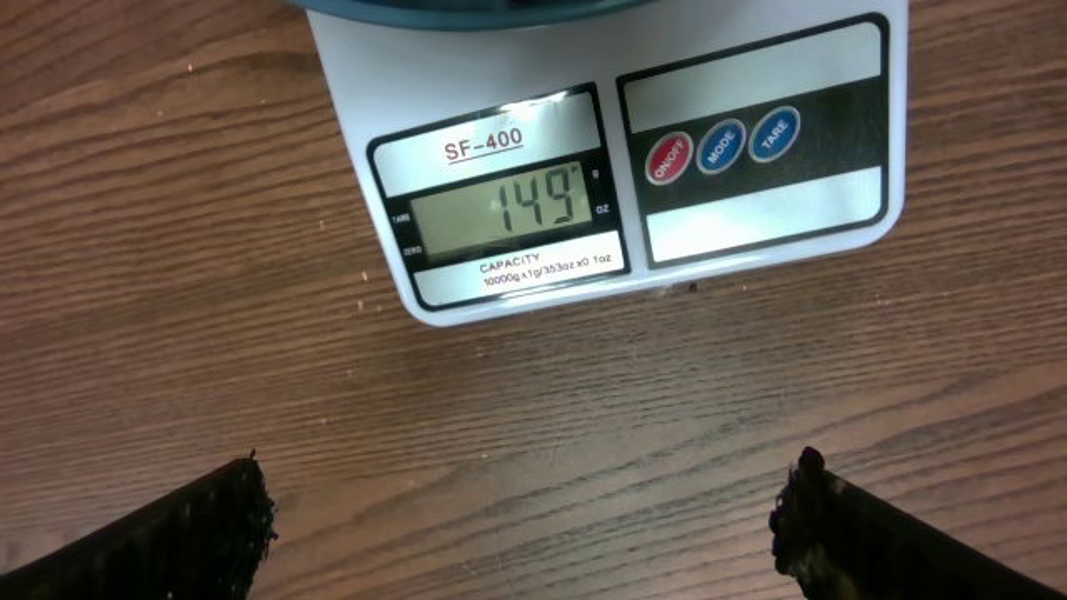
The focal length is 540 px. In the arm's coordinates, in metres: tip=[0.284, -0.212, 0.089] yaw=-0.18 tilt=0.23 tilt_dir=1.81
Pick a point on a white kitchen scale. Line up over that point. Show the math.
White kitchen scale: at (499, 100)
Where the gripper would land: (560, 329)
Offset right in the image ≈ -0.016 m
Offset up in the image ≈ 0.073 m
Image right, in the arm's axes = (cos(yaw), sin(yaw)) = (cos(-0.18), sin(-0.18)) = (0.984, -0.179)
Image up, in the arm's axes = (-sin(yaw), cos(yaw)) = (0.179, 0.984)
Move = offset right × image right + offset up × image up = -0.016 × (0.984, -0.179) + 0.073 × (0.179, 0.984) = (-0.003, 0.075) m
Target = tip + move = (0.284, -0.212) + (-0.003, 0.075) = (0.281, -0.137) m
Distance to move = √((-0.003)² + 0.075²) = 0.075 m
Lined up before the move (within 0.02 m)? 0.075 ≥ 0.02, so no
